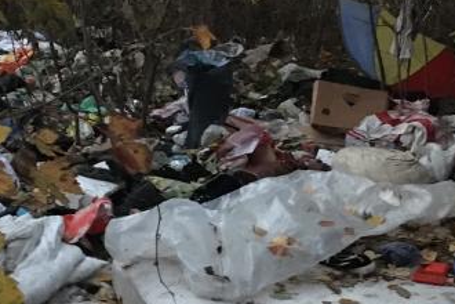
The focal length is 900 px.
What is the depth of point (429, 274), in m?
3.543
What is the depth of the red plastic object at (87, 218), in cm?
412.1
